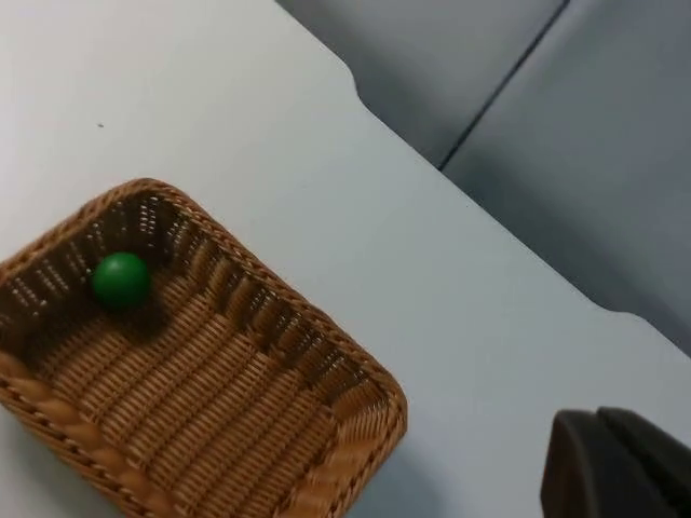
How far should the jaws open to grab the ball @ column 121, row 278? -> Something like 4.4 centimetres.
